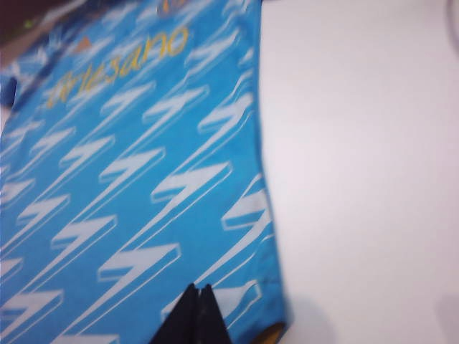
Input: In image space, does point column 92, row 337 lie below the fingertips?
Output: Yes.
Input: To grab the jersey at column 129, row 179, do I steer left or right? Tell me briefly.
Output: Easy: left.
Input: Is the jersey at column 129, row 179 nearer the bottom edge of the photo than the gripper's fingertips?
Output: No.
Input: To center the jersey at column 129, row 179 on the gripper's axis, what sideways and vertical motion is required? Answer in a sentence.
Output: Shift 11.3 cm left and 11.8 cm down.
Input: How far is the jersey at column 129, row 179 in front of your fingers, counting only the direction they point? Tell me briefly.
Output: Still 24.3 cm.
